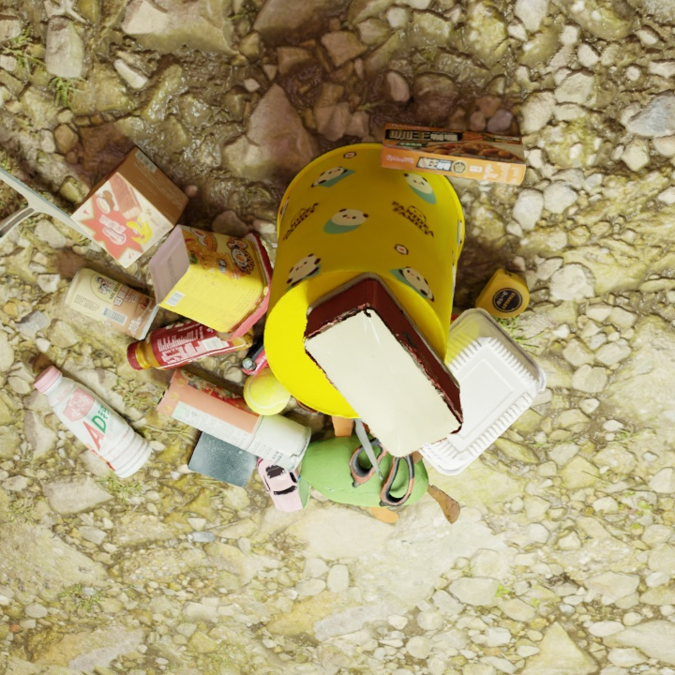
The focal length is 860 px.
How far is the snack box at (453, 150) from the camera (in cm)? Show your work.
Edges: (382, 143), (525, 162)
True span ≈ 15.9 cm
Span in the image = √((525 − 382)² + (162 − 143)²) = 144 px
Distance = focal length × true span / span in the image = 860 × 15.9 / 144 = 95.0 cm
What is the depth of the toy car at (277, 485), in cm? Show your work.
Edges: (264, 459), (290, 512)
True span ≈ 8.9 cm
Span in the image = √((290 − 264)² + (512 − 459)²) = 59 px
Distance = focal length × true span / span in the image = 860 × 8.9 / 59 = 129.7 cm
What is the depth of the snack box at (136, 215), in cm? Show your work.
Edges: (97, 243), (165, 175)
True span ≈ 11.8 cm
Span in the image = √((165 − 97)² + (243 − 175)²) = 96 px
Distance = focal length × true span / span in the image = 860 × 11.8 / 96 = 105.7 cm
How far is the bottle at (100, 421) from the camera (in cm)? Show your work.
Edges: (40, 372), (142, 466)
True span ≈ 20.5 cm
Span in the image = √((142 − 40)² + (466 − 372)²) = 139 px
Distance = focal length × true span / span in the image = 860 × 20.5 / 139 = 126.8 cm
